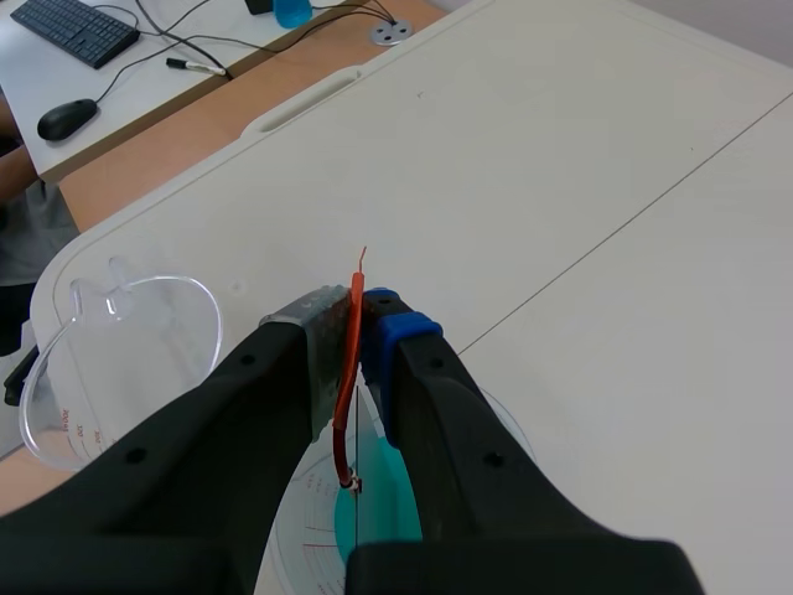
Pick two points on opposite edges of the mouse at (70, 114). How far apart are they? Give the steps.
Real size ≈ 10.2 cm
Edge pixels: (41, 137), (90, 99)
Size in the image = √((90 − 41)² + (137 − 99)²) = 62 px
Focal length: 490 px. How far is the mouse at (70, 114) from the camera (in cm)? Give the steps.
Depth = focal length × real size / size in the image = 490 × 10.2 / 62 = 80.6 cm
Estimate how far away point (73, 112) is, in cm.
81.3
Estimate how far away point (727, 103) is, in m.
0.342
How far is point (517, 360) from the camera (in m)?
0.275
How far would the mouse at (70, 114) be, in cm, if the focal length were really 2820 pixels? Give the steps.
Depth = focal length × real size / size in the image = 2820 × 10.2 / 62 = 463.9 cm
